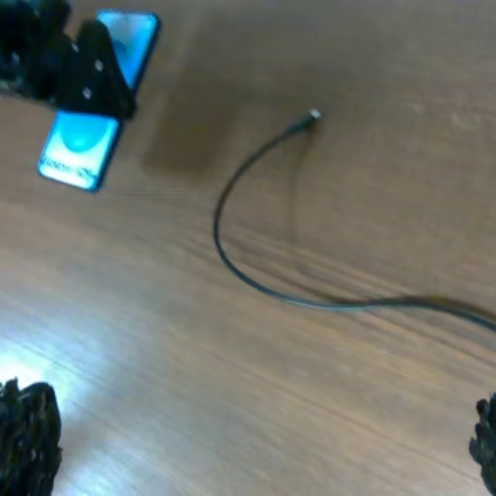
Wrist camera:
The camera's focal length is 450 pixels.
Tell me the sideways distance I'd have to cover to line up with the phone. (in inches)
Left: 6.4 inches
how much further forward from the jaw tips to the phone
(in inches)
12.1 inches
